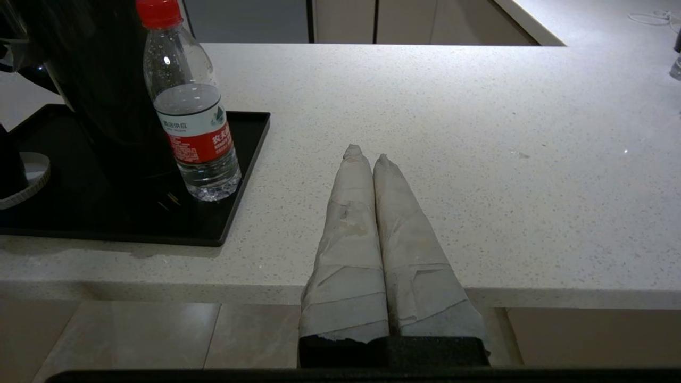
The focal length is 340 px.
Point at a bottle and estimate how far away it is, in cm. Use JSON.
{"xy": [194, 116], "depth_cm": 32.7}
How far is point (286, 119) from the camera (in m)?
0.54
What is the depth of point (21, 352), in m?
1.02
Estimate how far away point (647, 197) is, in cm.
41.6
